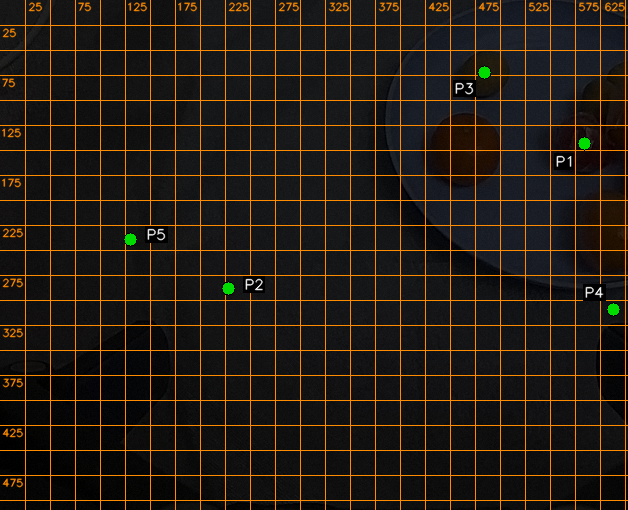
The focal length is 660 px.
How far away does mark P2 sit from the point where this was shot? Roughly 33 centimeters
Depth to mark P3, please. Roughly 35 centimeters
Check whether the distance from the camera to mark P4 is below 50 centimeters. Yes
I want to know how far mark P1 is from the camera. Roughly 31 centimeters
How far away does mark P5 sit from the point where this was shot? Roughly 31 centimeters
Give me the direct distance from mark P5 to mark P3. Roughly 21 centimeters
